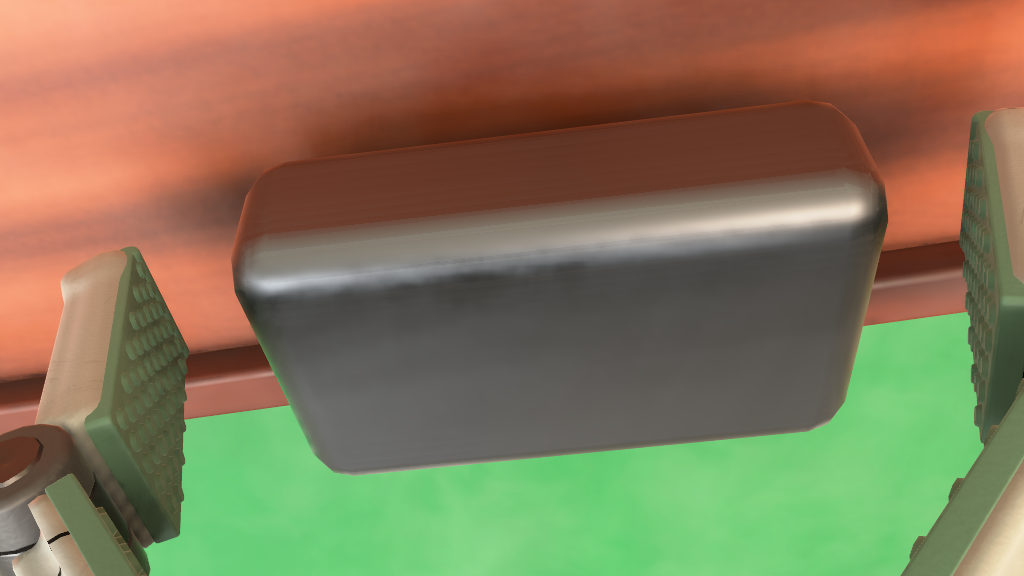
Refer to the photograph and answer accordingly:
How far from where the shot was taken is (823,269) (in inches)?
5.29

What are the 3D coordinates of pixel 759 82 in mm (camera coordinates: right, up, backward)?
(44, 36, -162)

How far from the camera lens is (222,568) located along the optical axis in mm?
345

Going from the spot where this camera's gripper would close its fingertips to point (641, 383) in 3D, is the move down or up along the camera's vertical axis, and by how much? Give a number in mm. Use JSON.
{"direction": "down", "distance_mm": 24}

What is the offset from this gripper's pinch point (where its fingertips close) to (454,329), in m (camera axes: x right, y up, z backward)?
(-0.014, -0.014, 0.017)

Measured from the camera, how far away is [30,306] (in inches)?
7.94

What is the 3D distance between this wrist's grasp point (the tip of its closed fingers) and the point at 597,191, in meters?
0.03

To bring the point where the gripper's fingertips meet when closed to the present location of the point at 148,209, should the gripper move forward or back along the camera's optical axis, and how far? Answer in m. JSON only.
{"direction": "forward", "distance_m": 0.024}

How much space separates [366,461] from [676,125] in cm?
8.1

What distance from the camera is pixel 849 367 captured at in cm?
15.6

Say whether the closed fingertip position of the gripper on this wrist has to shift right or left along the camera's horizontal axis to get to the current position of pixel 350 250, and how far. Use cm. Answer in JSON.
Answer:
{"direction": "left", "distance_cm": 2.9}

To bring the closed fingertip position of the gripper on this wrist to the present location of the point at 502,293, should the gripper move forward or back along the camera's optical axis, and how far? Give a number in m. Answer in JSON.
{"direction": "back", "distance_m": 0.023}

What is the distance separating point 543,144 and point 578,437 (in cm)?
5.4

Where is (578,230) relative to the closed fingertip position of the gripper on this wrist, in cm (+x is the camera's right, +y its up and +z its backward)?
(0.4, 0.0, 2.7)

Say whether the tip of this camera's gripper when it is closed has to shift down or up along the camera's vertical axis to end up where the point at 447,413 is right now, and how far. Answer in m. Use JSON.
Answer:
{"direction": "down", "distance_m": 0.030}

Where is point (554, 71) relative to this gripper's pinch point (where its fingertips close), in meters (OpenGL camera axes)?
(0.002, 0.030, -0.002)

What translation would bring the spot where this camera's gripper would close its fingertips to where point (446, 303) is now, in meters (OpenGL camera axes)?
(-0.015, -0.010, 0.022)

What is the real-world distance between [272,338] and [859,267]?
90 mm

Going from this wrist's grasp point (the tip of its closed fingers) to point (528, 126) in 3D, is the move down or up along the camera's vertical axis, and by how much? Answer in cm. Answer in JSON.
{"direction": "up", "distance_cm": 2.2}

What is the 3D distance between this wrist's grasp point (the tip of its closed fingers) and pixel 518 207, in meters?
0.03
